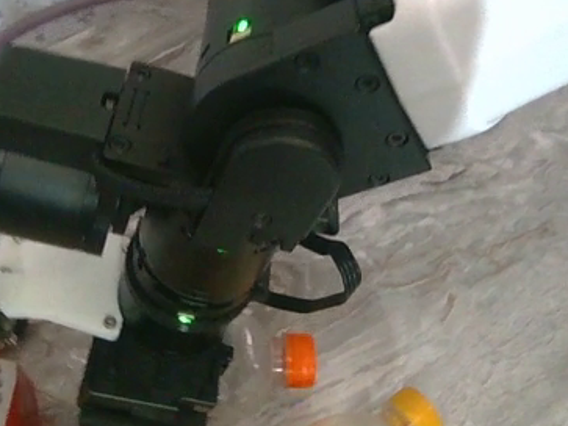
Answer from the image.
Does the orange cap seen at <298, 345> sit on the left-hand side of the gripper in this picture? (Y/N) N.
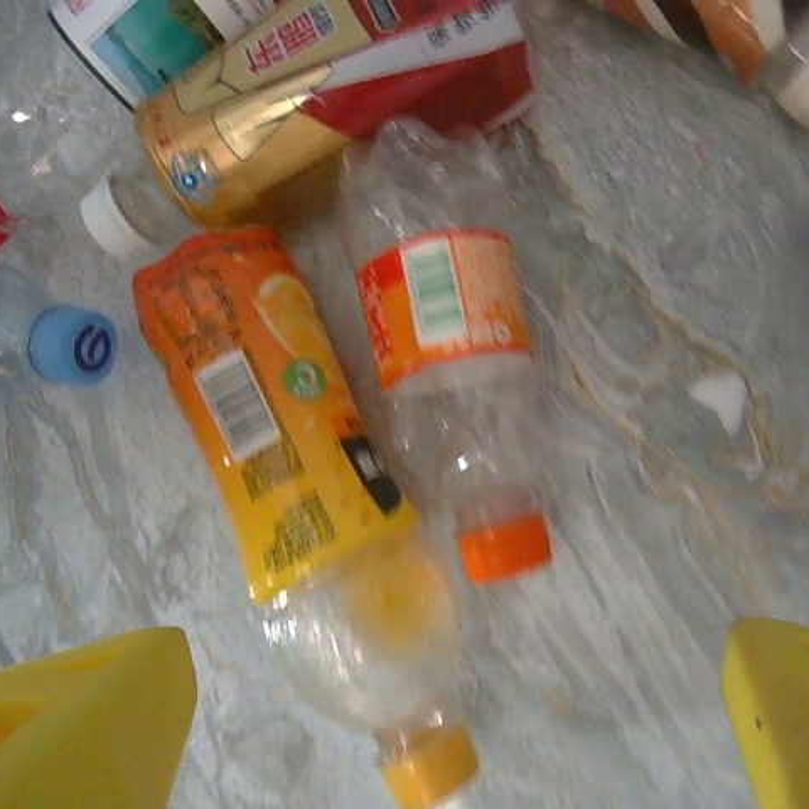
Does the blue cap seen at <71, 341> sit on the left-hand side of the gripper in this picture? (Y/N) Y.
